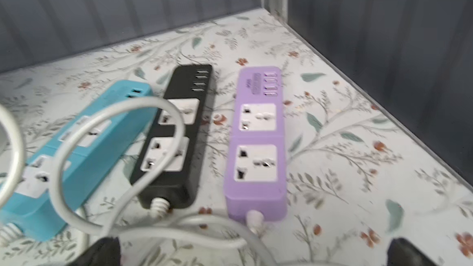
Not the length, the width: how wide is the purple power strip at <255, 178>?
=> I'd say 1.9 in.
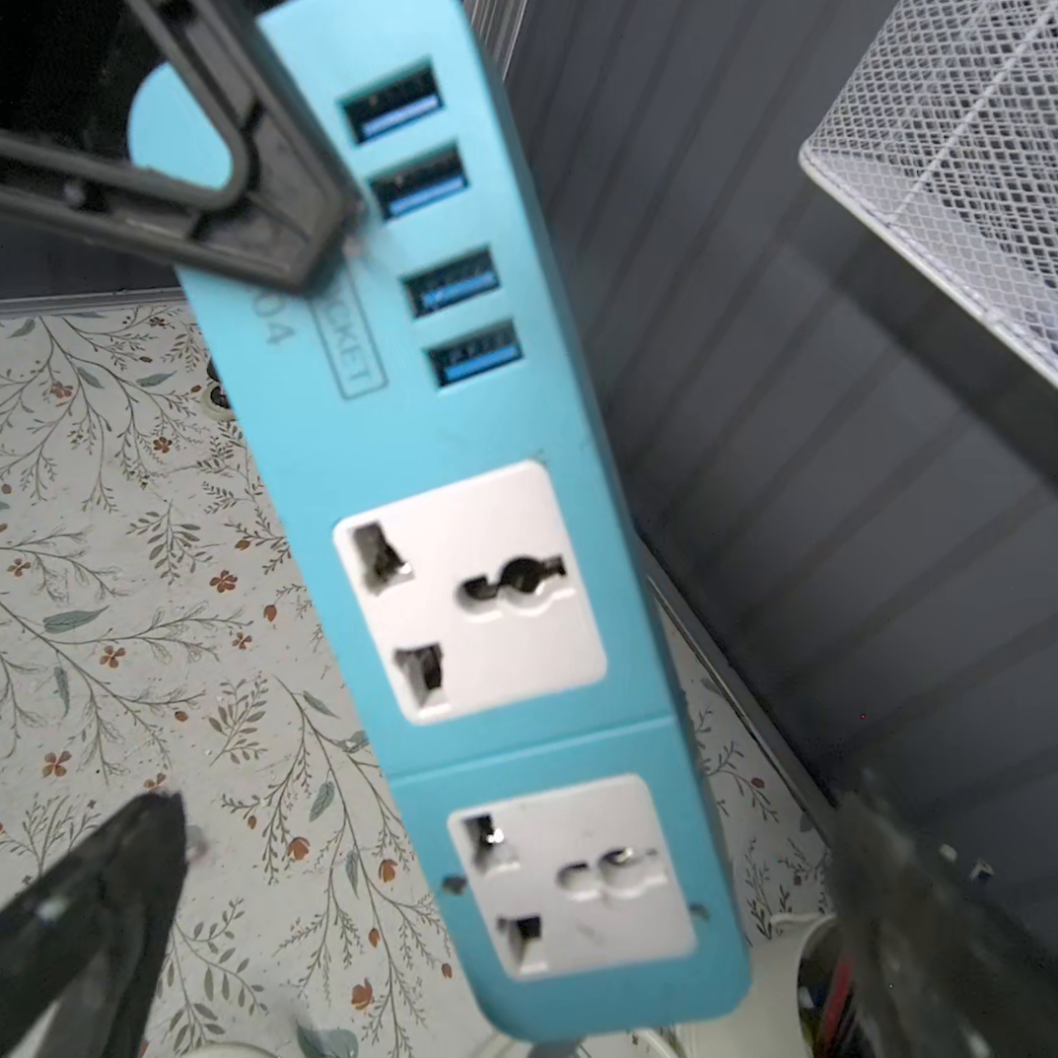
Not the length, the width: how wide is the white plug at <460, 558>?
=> I'd say 1.3 in.
